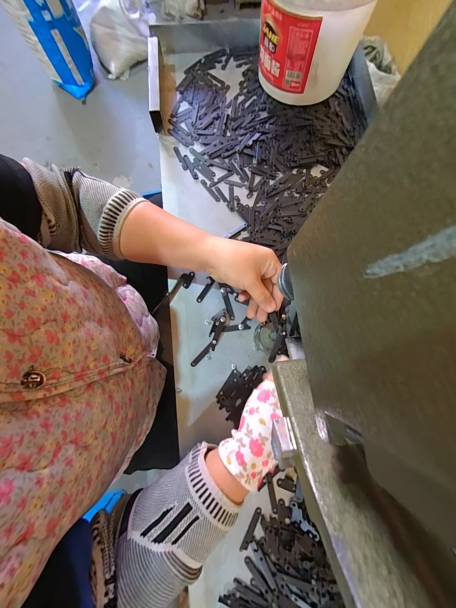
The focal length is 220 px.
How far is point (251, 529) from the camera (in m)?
0.294
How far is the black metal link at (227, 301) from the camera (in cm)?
35.2
